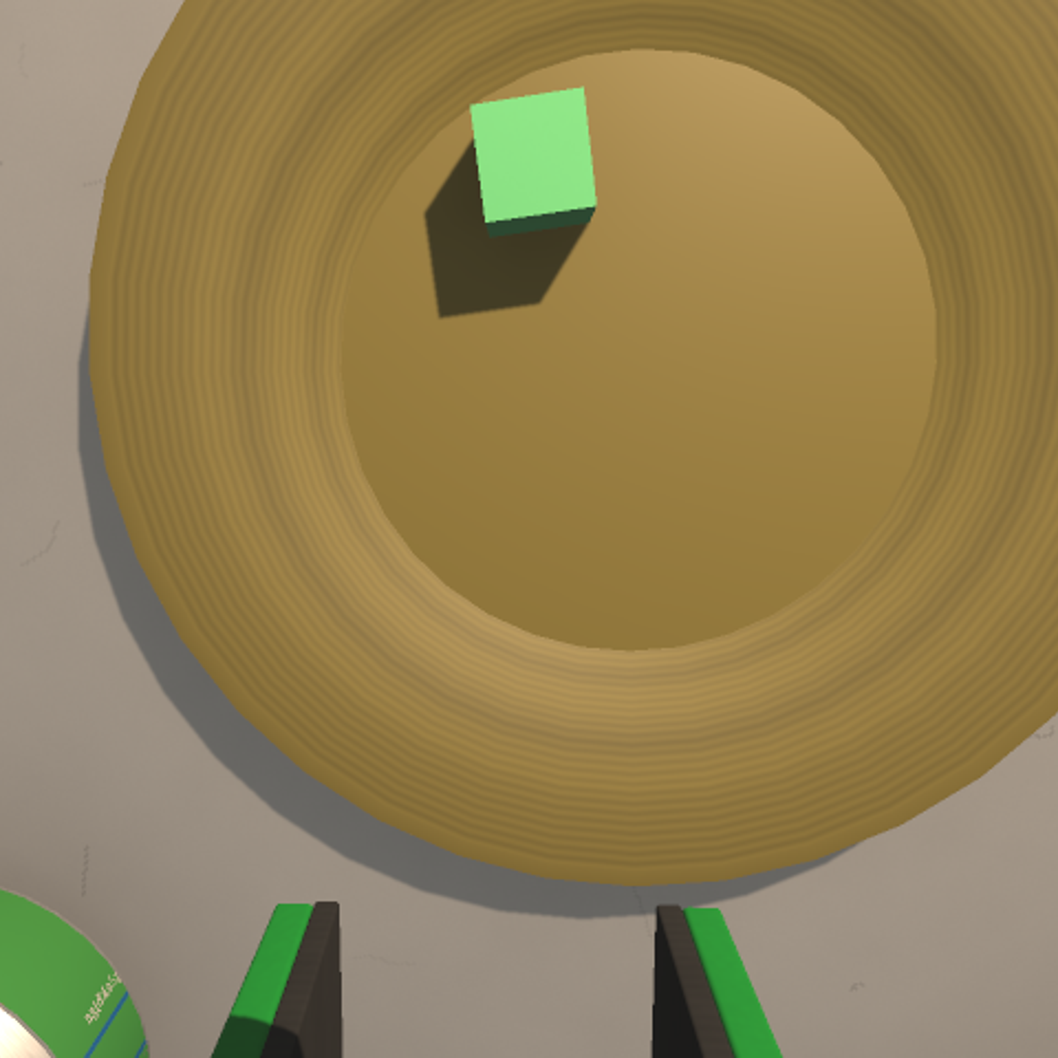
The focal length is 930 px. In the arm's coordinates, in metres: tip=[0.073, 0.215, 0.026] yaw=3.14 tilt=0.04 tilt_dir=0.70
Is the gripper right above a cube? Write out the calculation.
Cube: at (534, 162)
Spot straight below the gripper: (514, 629)
Gap right in the image ≈ 0.003 m
Gap up in the image ≈ 0.084 m
Image right, in the arm's axes = (cos(yaw), sin(yaw)) = (cos(3.14), sin(3.14)) = (-1.000, 0.002)
Image up, in the arm's axes = (-sin(yaw), cos(yaw)) = (-0.002, -1.000)
Move = gap right × image right + gap up × image up = 0.003 × (-1.000, 0.002) + 0.084 × (-0.002, -1.000) = (-0.003, -0.084) m
Goal = tip + move = (0.073, 0.215) + (-0.003, -0.084) = (0.070, 0.131) m
Length of the move = √((-0.003)² + (-0.084)²) = 0.084 m
Lined up (within 0.02 m)? 0.084 ≥ 0.02, so no
